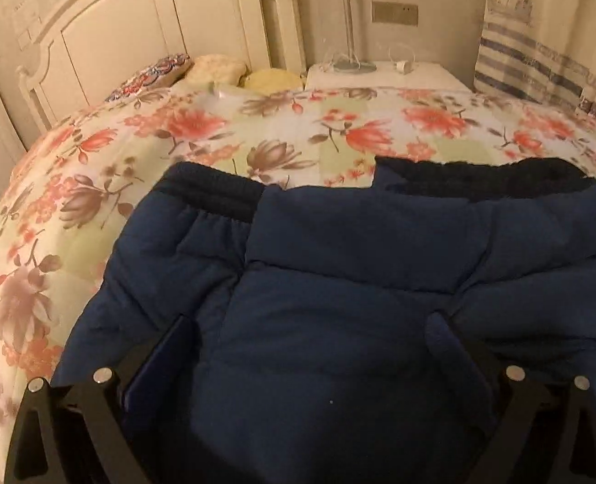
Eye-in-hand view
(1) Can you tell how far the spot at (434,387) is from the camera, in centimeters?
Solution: 8.4 centimeters
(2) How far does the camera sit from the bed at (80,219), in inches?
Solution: 7.9 inches
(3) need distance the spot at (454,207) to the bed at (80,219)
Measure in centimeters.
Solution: 28.4 centimeters
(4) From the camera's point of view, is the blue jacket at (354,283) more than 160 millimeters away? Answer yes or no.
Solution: no
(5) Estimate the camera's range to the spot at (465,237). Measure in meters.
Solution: 0.111 meters
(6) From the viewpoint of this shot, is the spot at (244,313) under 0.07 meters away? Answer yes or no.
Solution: no
